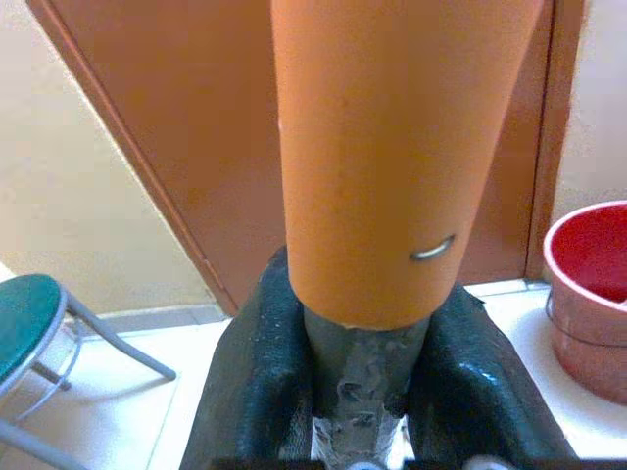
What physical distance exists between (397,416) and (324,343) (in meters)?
0.02

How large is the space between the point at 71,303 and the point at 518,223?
95.8 centimetres

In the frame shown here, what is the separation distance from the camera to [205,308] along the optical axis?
1.10m

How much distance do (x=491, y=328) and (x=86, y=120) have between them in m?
0.87

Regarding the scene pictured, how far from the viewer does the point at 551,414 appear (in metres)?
0.06

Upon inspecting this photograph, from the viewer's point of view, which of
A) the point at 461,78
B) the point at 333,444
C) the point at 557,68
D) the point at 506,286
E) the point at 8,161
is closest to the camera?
the point at 461,78

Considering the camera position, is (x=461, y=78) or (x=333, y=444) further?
(x=333, y=444)

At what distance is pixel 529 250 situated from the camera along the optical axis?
0.93 metres

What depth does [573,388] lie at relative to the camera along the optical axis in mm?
766

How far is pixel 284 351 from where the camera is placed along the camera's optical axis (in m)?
0.06

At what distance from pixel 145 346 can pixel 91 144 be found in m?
0.59

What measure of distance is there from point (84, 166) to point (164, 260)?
28.8 cm

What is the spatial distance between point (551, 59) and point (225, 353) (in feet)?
2.53

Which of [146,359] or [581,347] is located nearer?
[581,347]

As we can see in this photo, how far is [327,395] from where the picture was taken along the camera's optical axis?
70mm

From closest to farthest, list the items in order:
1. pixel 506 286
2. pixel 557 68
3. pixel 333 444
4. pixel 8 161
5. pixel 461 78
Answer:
pixel 461 78
pixel 333 444
pixel 557 68
pixel 8 161
pixel 506 286

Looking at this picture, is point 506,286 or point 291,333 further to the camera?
point 506,286

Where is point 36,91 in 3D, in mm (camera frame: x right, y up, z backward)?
(-510, 264, -712)

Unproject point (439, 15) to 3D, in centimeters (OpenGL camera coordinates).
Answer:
(1.3, 2.5, -4.4)

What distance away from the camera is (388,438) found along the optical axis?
7.7cm

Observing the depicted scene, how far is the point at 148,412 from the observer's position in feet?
3.09

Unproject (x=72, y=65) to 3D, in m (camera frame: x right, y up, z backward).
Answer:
(-0.422, 0.294, -0.672)

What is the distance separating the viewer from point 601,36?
625 mm
